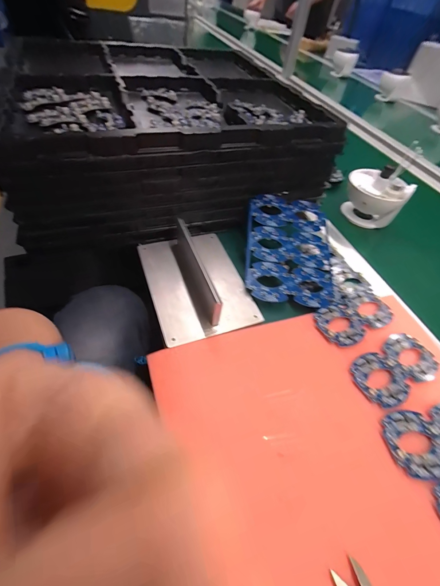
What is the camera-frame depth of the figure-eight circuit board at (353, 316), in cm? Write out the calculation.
Opposite edges: (321, 334), (386, 304)
Real size parallel to the image plane ≈ 10.5 cm
Size in pixels = √((386 - 321)² + (334 - 304)²) = 72 px
Focal length ≈ 280 px
Depth = focal length · real size / size in pixels = 280 · 10.5 / 72 = 40.8 cm
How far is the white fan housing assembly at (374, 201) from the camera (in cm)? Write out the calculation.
Opposite edges: (392, 167), (351, 223)
Real size parallel to the image plane ≈ 14.7 cm
Size in pixels = √((392 - 351)² + (223 - 167)²) = 69 px
Depth = focal length · real size / size in pixels = 280 · 14.7 / 69 = 59.7 cm
